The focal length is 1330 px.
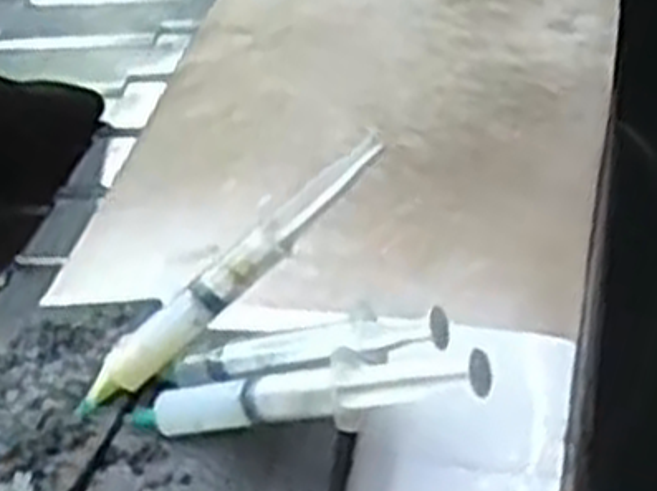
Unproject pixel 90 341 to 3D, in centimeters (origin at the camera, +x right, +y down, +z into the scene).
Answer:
(-9.6, 3.9, 54.9)

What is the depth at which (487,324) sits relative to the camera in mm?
558

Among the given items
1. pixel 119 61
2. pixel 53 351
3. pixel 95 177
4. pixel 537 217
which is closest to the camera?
pixel 53 351

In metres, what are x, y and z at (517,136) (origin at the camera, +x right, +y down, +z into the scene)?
(0.094, -0.055, 0.659)

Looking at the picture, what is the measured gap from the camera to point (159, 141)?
0.741 m

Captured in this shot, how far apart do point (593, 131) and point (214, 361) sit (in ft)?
0.867

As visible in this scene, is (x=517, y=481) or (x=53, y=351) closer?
(x=517, y=481)

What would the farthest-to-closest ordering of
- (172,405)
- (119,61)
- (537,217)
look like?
(119,61) > (537,217) > (172,405)

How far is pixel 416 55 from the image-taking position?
2.414ft

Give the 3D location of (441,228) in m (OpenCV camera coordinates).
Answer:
(0.052, -0.008, 0.609)

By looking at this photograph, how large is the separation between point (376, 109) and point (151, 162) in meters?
0.127

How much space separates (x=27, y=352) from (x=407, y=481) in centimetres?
16.6

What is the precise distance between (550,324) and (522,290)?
2.4 cm

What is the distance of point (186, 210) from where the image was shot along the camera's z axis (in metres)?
0.666

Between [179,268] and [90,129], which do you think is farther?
[90,129]

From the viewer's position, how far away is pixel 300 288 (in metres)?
0.597

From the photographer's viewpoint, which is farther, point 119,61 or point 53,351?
point 119,61

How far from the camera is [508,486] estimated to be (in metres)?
0.491

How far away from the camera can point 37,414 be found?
52.5 cm

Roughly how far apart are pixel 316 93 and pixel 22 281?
0.191 metres

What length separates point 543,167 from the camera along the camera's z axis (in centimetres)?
64.6

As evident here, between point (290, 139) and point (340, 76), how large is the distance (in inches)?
2.37

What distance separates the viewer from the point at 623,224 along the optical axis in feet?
4.511
